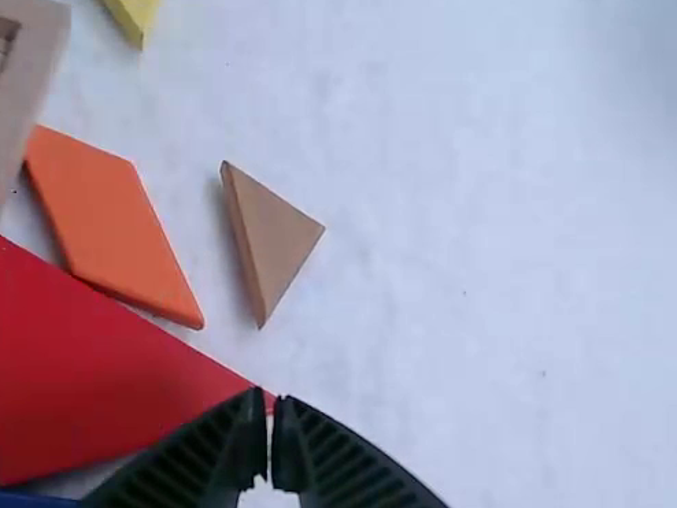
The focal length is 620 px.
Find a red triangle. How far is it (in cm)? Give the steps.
Location: (85, 369)
Endpoints: (25, 482), (125, 307)
Size in the image = √((125 − 25)² + (482 − 307)²) = 202 px
True size ≈ 4.3 cm
Depth = focal length × true size ÷ size in the image = 620 × 4.3 ÷ 202 = 13.2 cm
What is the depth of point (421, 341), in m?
0.17
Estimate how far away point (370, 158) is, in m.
0.18
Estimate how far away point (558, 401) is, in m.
0.17
